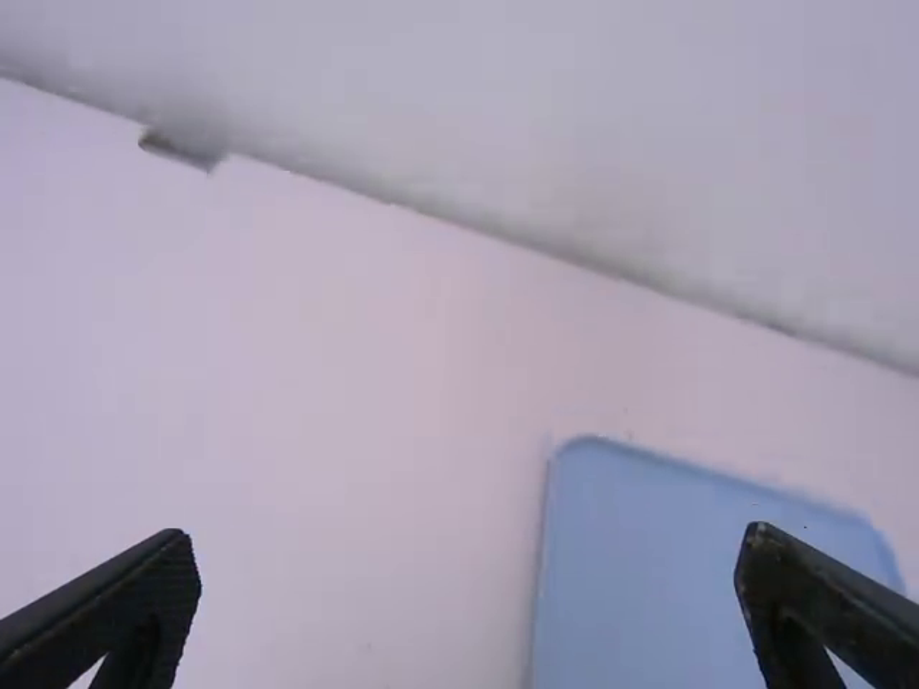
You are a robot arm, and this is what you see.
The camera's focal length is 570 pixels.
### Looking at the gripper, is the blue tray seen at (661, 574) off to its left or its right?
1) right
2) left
1

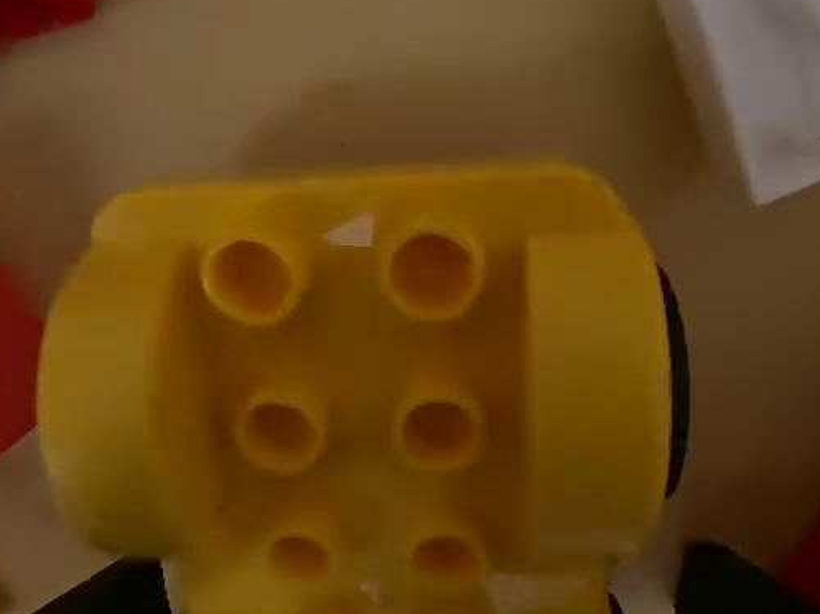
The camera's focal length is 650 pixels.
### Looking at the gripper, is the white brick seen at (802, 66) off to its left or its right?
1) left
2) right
2

